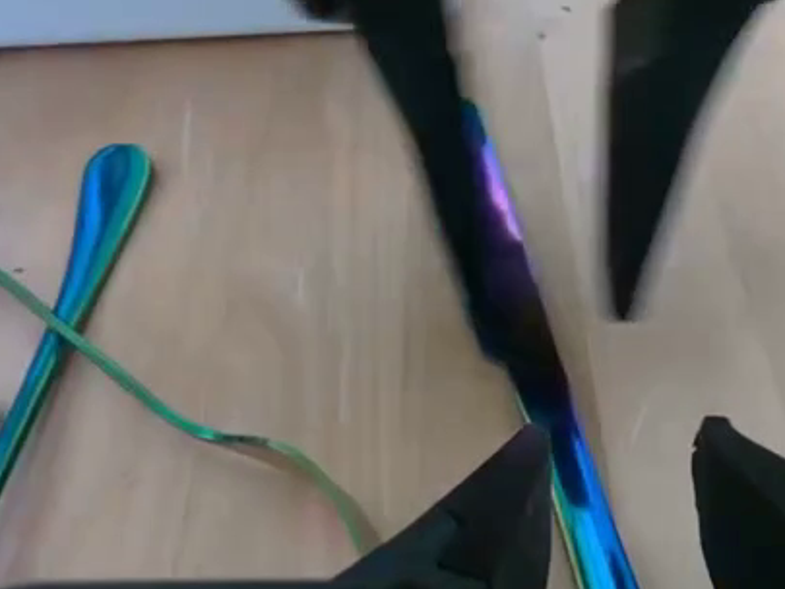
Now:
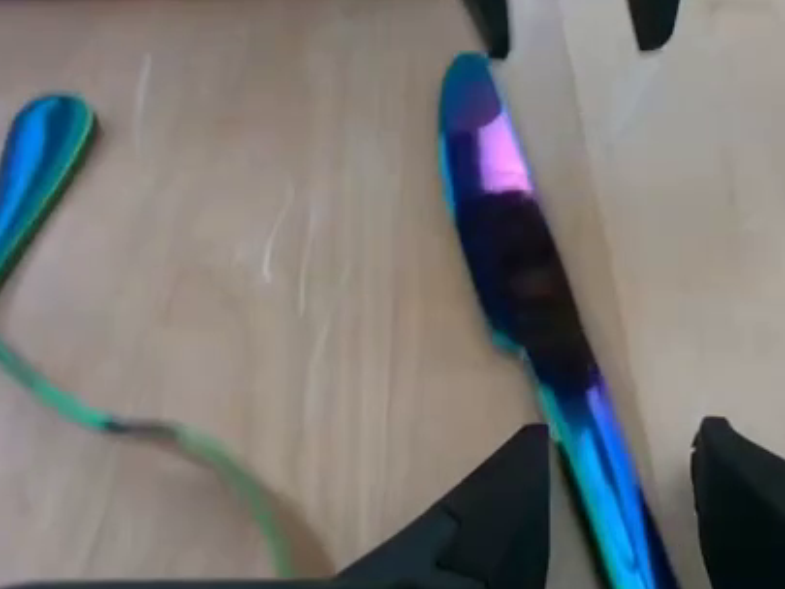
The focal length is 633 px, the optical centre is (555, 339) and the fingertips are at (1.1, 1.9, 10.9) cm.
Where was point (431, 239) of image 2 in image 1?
[432, 267]
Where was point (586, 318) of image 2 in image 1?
[558, 337]
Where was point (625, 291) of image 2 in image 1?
[589, 314]
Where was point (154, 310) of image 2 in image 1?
[213, 330]
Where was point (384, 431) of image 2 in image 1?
[400, 431]
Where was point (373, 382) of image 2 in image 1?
[389, 390]
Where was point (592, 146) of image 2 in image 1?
[567, 189]
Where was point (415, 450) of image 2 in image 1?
[424, 446]
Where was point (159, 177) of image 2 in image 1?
[207, 214]
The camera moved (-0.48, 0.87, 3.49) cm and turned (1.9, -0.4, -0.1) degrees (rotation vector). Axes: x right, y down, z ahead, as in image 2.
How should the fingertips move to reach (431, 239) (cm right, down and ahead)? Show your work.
In image 1: (432, 267)
Lens distortion: small
Corrected for the turn = (432, 267) rotated by (-1.9, 0.4, 0.1) degrees = (437, 288)
Disparity in y = 288 - 239 = 49 px
Pixels from centre = 288 - 339 = -51 px
Depth = (focal length * move down - pixels from centre * move ahead) / disparity = (633 * 0.87 - (-51) * 3.49) / 49 = (550.71 - (-177.99)) / 49 = 728.7 / 49 = 14.9 cm
Right of the camera = (x - centre x) * depth / focal length = (431 - 555) * 14.9 / 633 = -2.9 cm
Down from the camera = (y - centre y) * depth / focal length = (239 - 339) * 14.9 / 633 = -2.4 cm
From the fingertips = (right, down, depth) - fingertips = (-2.9, -2.4, 14.9) - (1.1, 1.9, 10.9) = (-4.0, -4.3, 4.0) cm
Would closing now pinch that exact spot? no
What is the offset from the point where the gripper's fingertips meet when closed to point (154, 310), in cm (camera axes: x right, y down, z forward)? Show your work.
In image 1: (213, 330)
Lens distortion: small
Corrected for the turn = (213, 330) rotated by (-1.9, 0.4, 0.1) degrees = (219, 350)
Disparity in x = 219 - 154 = 65 px
Pixels from centre = 219 - 555 = -336 px
Depth = (focal length * move right - pixels from centre * move ahead) / disparity = (633 * (-0.48) - (-336) * 3.49) / 65 = (-303.84 - (-1172.64)) / 65 = 868.8 / 65 = 13.4 cm
Right of the camera = (x - centre x) * depth / focal length = (154 - 555) * 13.4 / 633 = -8.5 cm
Down from the camera = (y - centre y) * depth / focal length = (310 - 339) * 13.4 / 633 = -0.6 cm
From the fingertips = (right, down, depth) - fingertips = (-8.5, -0.6, 13.4) - (1.1, 1.9, 10.9) = (-9.6, -2.5, 2.5) cm
Would closing now pinch that exact spot? no
